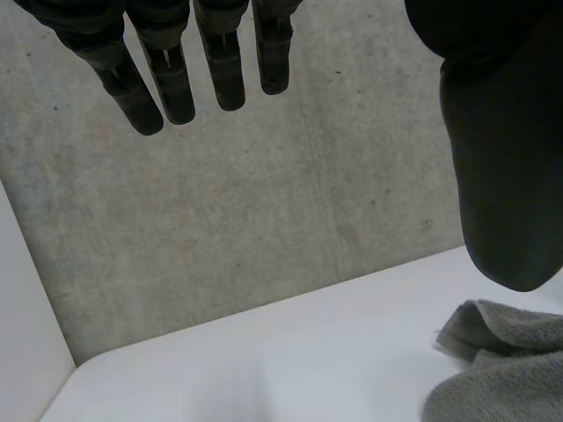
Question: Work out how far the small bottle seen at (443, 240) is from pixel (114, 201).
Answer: I don't see any small bottle in this image.

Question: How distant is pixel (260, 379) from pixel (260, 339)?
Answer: 0.102 m.

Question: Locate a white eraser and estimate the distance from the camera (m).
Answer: The camera can't see the white eraser from here.

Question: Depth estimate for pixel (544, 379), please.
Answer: 0.347 m.

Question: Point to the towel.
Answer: (498, 370)

